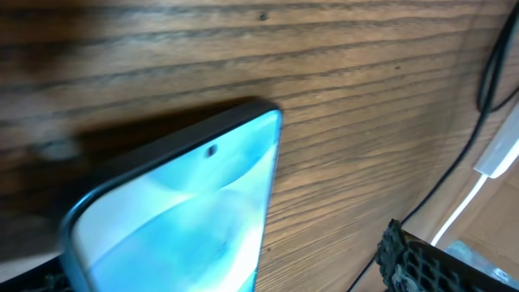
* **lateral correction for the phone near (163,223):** 2.7 cm left
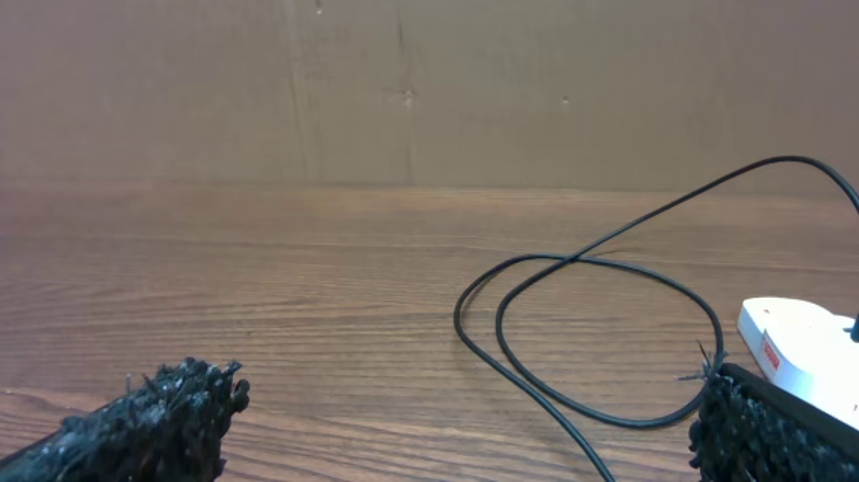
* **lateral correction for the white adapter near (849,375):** 20.6 cm right
